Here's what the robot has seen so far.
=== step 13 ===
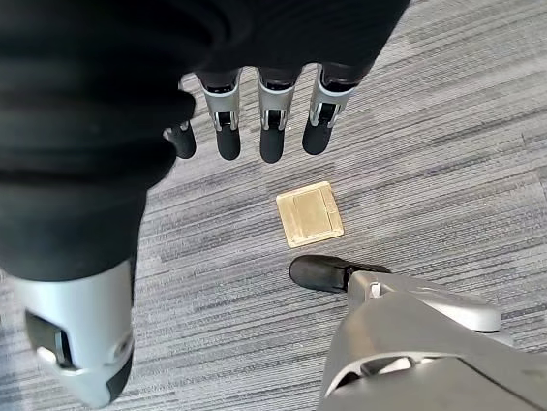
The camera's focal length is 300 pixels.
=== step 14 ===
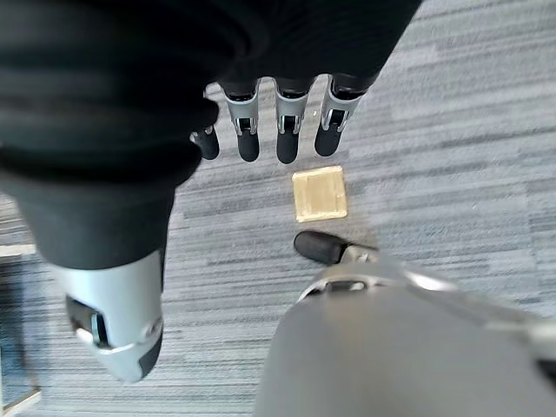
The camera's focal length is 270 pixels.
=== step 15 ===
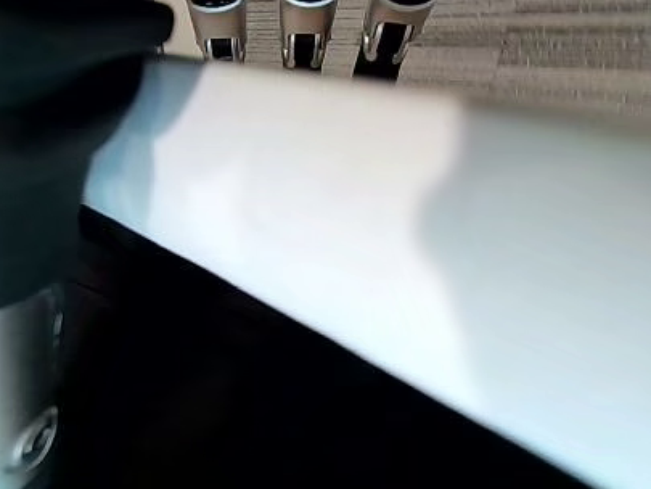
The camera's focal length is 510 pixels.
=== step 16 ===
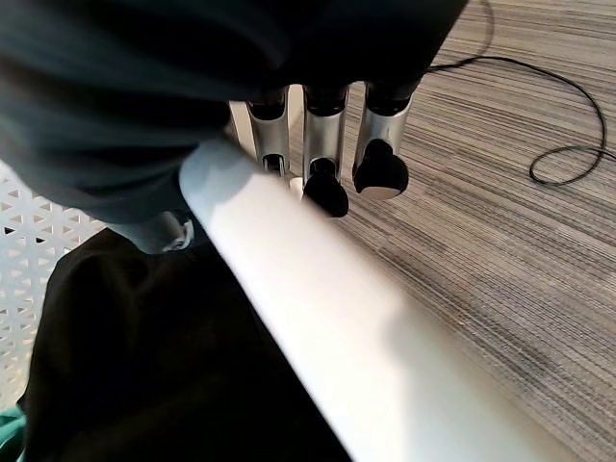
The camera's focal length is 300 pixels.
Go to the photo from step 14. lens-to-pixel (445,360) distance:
5.9 in
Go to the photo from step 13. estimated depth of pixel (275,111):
6.7 in
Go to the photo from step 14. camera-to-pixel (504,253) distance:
20.8 in
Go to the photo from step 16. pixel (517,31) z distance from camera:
26.2 in
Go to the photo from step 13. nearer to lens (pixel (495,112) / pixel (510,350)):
pixel (510,350)
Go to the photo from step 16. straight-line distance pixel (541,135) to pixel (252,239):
28.5 in
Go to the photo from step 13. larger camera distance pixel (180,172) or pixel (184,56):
pixel (180,172)
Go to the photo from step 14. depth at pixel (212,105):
2.6 in
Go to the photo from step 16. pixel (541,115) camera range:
23.1 in
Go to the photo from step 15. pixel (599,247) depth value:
2.3 in
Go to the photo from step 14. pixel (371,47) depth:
3.1 in
